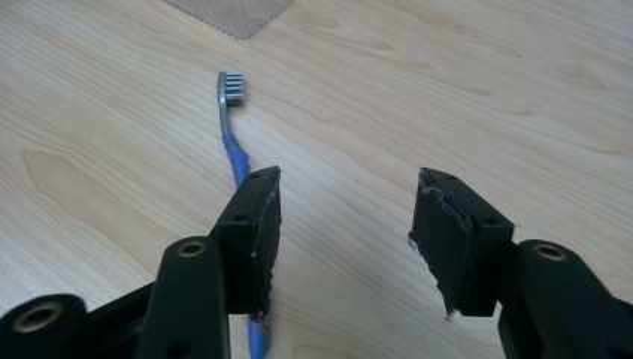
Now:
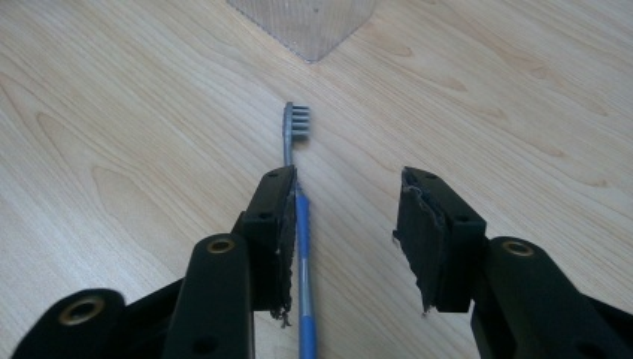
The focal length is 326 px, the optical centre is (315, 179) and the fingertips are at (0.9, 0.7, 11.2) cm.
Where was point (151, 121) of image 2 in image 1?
[86, 105]
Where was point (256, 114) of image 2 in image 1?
[192, 88]
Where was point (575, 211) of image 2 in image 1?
[506, 138]
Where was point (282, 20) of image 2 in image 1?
[213, 8]
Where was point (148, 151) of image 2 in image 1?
[83, 132]
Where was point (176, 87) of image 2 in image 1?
[111, 73]
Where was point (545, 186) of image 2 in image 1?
[476, 120]
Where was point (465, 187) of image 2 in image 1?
[400, 129]
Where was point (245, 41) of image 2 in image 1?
[179, 29]
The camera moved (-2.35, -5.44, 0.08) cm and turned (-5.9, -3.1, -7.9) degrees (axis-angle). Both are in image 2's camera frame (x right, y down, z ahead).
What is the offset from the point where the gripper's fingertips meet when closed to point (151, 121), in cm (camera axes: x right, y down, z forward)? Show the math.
Match in image 1: (86, 105)
Lens distortion: small
Without the rotation = (86, 105) rotated by (5.9, 3.1, 7.9) degrees = (119, 42)
Parallax in y = 42 - 121 = -79 px
Pixels from centre = 42 - 179 = -137 px
Depth = (focal length * move down - pixels from centre * move ahead) / parallax = (326 * (-5.44) - (-137) * 0.08) / (-79) = (-1773.44 - (-10.96)) / (-79) = -1762.48 / (-79) = 22.3 cm
Right of the camera = (x - centre x) * depth / focal length = (151 - 315) * 22.3 / 326 = -11.2 cm
Down from the camera = (y - centre y) * depth / focal length = (121 - 179) * 22.3 / 326 = -4.0 cm
From the fingertips = (right, down, depth) - fingertips = (-11.2, -4.0, 22.3) - (0.9, 0.7, 11.2) = (-12.1, -4.7, 11.1) cm
Would the fingertips close on that exact spot? no
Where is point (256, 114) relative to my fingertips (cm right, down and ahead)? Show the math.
Match in image 1: (192, 88)
Lens distortion: small
Without the rotation = (192, 88) rotated by (5.9, 3.1, 7.9) degrees = (224, 37)
Parallax in y = 37 - 114 = -77 px
Pixels from centre = 37 - 179 = -142 px
Depth = (focal length * move down - pixels from centre * move ahead) / parallax = (326 * (-5.44) - (-142) * 0.08) / (-77) = (-1773.44 - (-11.36)) / (-77) = -1762.08 / (-77) = 22.9 cm
Right of the camera = (x - centre x) * depth / focal length = (256 - 315) * 22.9 / 326 = -4.1 cm
Down from the camera = (y - centre y) * depth / focal length = (114 - 179) * 22.9 / 326 = -4.6 cm
From the fingertips = (right, down, depth) - fingertips = (-4.1, -4.6, 22.9) - (0.9, 0.7, 11.2) = (-5.0, -5.3, 11.7) cm
Would the fingertips close on that exact spot? no
